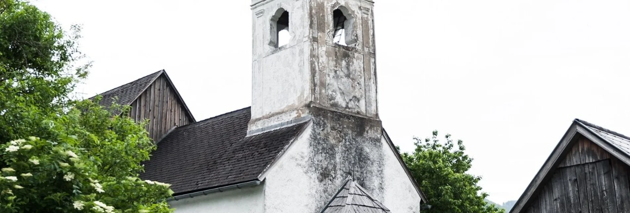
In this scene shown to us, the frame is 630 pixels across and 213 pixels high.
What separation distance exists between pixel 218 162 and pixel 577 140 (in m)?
9.42

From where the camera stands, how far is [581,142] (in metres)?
11.2

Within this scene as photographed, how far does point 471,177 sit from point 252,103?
12.5 m

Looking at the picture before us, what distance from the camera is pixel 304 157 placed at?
1708 cm

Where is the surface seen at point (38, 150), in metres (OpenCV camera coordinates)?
(-3.70, 0.60, 10.15)

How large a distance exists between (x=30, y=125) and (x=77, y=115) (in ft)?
3.97

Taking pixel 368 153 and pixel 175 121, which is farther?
pixel 175 121

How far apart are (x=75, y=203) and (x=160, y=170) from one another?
34.7 ft

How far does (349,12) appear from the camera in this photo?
63.3 feet

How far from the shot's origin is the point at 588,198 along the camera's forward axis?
11.0 meters

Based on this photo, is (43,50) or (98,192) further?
(43,50)

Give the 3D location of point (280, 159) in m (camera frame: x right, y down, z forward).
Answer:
(-0.75, 1.16, 16.56)

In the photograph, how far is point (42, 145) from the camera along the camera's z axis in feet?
33.1

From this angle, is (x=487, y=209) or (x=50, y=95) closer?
(x=50, y=95)

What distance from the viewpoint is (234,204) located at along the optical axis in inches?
667

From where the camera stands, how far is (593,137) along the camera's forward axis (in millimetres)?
10805

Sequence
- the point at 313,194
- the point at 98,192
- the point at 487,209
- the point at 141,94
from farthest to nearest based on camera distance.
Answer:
the point at 487,209 → the point at 141,94 → the point at 313,194 → the point at 98,192

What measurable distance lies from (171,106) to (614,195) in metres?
16.1

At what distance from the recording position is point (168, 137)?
75.2 ft

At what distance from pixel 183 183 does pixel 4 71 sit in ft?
21.7

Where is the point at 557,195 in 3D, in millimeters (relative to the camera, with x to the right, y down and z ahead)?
(3641, 1335, 11383)

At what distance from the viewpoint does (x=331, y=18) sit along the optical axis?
742 inches

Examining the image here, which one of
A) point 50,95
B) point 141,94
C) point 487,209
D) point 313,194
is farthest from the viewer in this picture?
point 487,209
